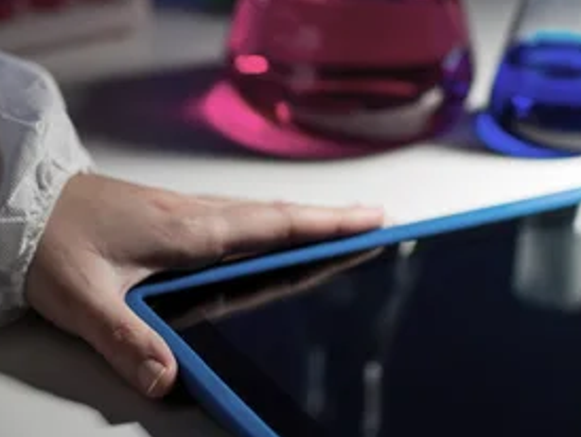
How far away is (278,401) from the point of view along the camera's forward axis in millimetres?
795

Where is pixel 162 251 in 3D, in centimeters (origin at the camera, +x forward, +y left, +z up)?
(90, 6, -2)

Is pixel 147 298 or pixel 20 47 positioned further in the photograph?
pixel 20 47

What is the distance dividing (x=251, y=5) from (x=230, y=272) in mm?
211

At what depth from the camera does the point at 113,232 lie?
2.94 ft

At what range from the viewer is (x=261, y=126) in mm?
1067

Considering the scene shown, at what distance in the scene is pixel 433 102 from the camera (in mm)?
1041

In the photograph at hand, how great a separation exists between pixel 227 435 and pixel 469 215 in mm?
199

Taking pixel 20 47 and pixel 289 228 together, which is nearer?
pixel 289 228

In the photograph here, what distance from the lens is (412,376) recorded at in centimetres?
81

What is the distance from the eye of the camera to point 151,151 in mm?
1041

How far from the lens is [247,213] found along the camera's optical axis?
915 mm

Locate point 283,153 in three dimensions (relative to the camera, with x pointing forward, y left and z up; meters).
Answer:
(1.04, 0.00, 0.03)

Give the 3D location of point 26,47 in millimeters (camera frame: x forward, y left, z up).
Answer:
(1132, 155, 100)

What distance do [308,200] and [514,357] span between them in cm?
19

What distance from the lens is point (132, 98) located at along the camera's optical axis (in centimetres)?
110

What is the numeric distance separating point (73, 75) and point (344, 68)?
19 centimetres

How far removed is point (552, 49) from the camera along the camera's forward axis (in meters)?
1.04

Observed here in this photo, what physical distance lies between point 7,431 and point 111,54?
40 centimetres

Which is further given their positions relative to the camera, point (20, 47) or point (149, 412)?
point (20, 47)

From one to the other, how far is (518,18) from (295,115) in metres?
0.13
